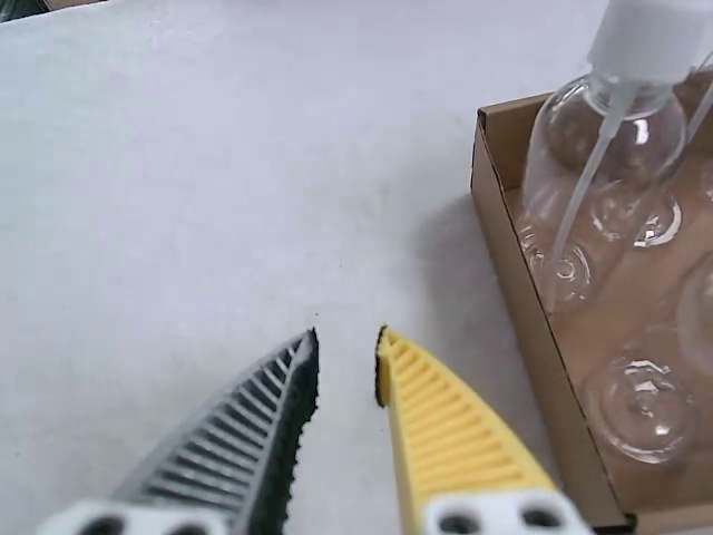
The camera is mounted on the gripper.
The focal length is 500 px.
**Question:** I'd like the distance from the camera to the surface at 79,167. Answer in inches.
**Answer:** 11.6 in

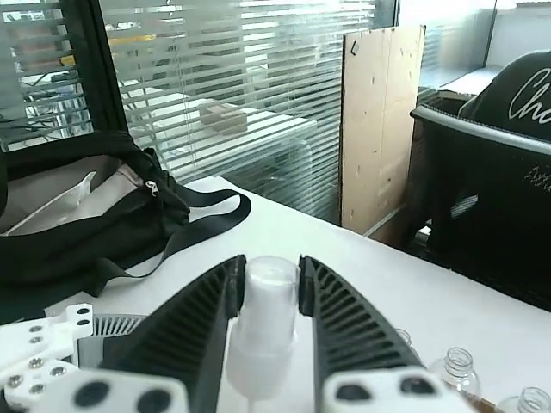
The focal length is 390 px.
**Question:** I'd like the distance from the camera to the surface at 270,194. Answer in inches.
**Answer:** 45.8 in

